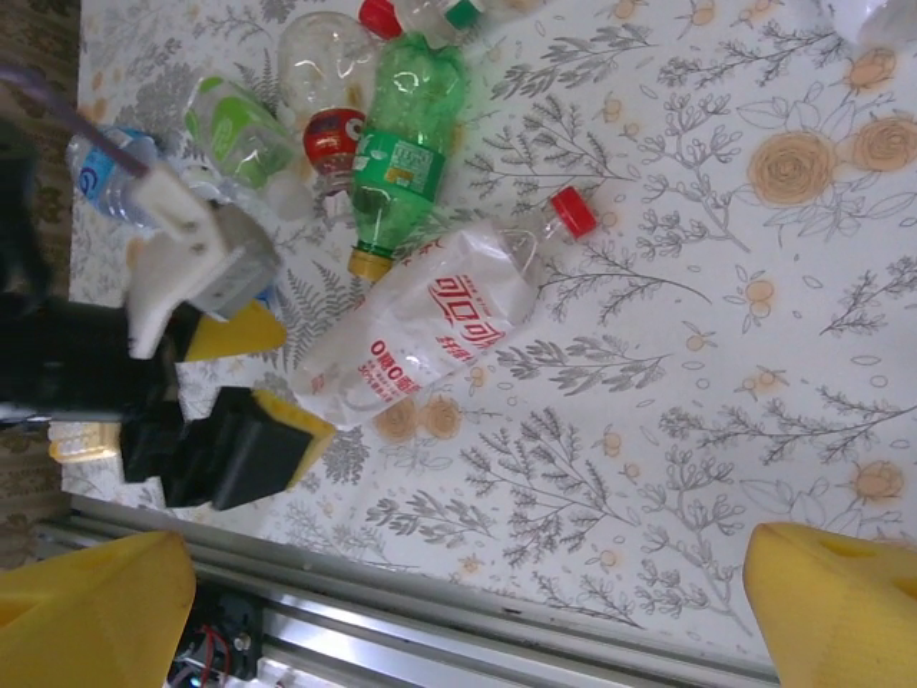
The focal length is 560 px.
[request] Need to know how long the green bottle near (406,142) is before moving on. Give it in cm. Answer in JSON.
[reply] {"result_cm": 15.3}
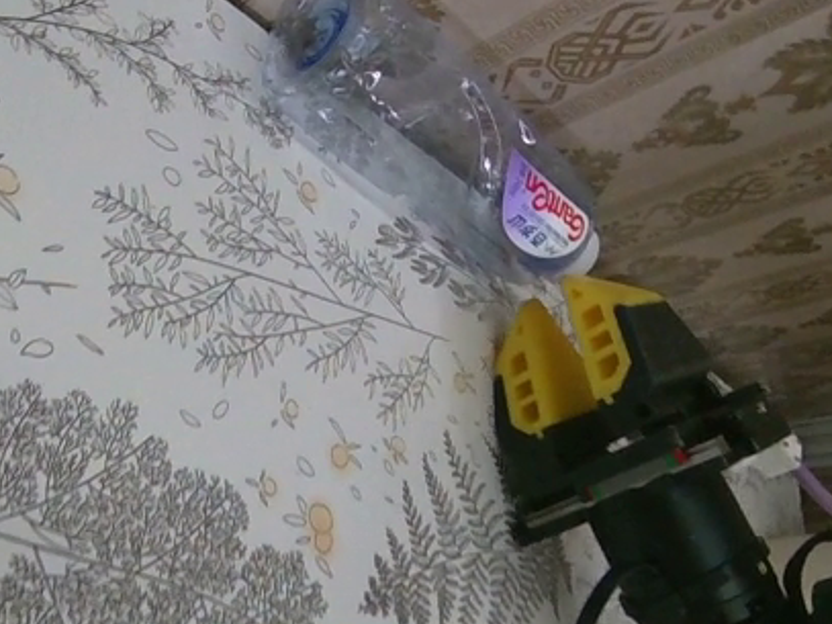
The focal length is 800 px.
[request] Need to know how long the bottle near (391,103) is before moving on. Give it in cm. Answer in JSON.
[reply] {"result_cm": 15.9}
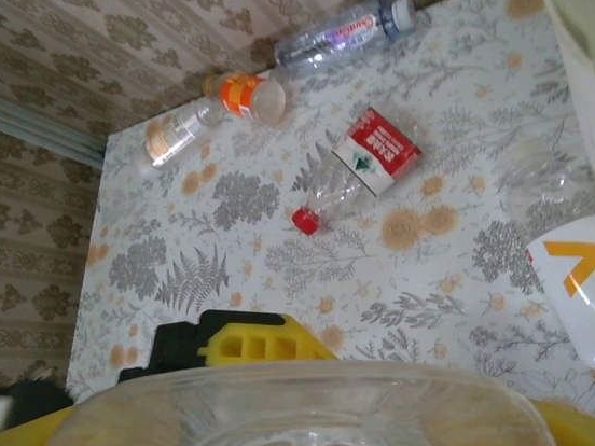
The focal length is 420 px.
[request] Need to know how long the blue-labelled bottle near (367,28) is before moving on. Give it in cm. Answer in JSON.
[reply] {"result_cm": 18.3}
